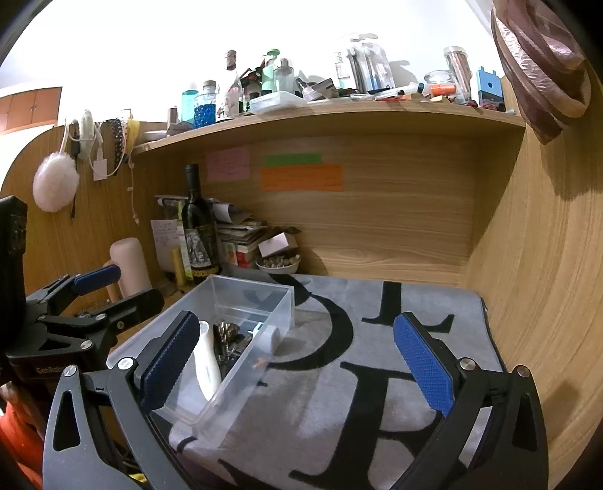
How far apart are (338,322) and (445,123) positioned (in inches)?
15.08

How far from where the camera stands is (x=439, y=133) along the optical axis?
1.196 ft

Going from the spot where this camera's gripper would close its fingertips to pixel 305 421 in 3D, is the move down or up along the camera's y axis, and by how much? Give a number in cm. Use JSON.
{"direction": "down", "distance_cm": 16.0}

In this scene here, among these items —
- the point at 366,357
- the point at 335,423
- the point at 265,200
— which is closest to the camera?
the point at 335,423

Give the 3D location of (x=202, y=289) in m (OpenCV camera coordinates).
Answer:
(-0.166, 0.070, 0.388)

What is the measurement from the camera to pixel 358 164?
487 mm

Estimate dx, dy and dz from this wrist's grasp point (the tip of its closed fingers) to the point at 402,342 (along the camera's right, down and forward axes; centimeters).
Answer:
(5.1, 0.8, -3.1)

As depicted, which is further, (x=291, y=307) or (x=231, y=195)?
(x=231, y=195)

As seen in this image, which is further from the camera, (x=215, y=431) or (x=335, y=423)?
(x=335, y=423)

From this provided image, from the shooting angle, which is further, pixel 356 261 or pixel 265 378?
pixel 356 261

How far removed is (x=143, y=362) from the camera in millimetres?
64

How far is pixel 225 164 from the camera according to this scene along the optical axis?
60.3cm

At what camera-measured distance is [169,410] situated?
15.6 cm

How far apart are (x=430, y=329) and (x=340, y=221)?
1.051ft

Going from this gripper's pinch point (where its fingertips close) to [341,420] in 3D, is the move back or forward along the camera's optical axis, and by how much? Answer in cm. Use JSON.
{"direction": "forward", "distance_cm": 8.2}

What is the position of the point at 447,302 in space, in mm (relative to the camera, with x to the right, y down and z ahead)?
(304, 105, 385)

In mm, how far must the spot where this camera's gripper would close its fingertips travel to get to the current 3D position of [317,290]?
371

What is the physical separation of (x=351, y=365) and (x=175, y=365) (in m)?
0.279

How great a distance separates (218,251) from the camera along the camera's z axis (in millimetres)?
523

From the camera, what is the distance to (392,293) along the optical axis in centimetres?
45.5

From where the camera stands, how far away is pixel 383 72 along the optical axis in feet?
1.176

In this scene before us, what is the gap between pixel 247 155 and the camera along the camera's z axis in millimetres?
573

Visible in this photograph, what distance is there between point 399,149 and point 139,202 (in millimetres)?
638

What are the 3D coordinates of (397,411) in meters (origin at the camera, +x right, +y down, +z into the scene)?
(0.121, 0.192, 0.208)

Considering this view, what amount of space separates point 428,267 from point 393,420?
15.66 inches

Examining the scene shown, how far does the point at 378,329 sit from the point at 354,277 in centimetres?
22.4

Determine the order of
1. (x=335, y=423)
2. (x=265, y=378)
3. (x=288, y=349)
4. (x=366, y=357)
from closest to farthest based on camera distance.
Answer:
(x=335, y=423)
(x=265, y=378)
(x=366, y=357)
(x=288, y=349)
